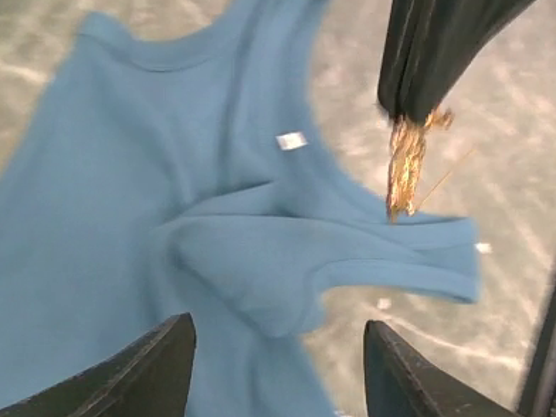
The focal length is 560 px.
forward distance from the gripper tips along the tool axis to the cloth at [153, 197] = 6.8 inches
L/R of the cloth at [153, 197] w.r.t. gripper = left
